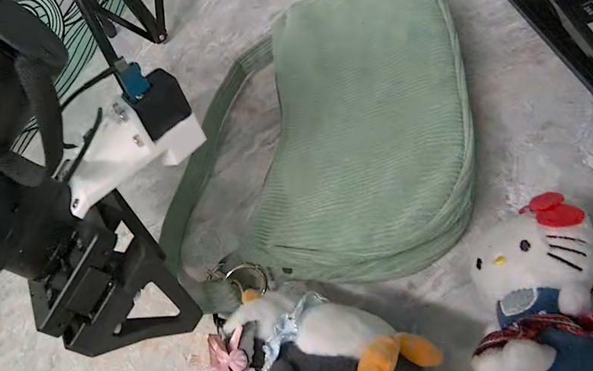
Taking depth into account, what's the distance between the Hello Kitty plush located at column 538, row 301 and the spot at pixel column 416, row 251?
Looks like 75 mm.
What's the z-distance of the spot at pixel column 190, row 249 from the camera?
About 406 mm from the camera.
What's the z-distance of the Hello Kitty plush located at column 538, row 301 from the camera?
Its depth is about 276 mm.
Say the depth of the spot at pixel column 552, row 133.
346 mm or so.
Estimate the camera's range to the spot at pixel column 465, row 133.
It's about 364 mm away.
The spot at pixel column 416, row 251 — depth?
It's roughly 339 mm from the lens.
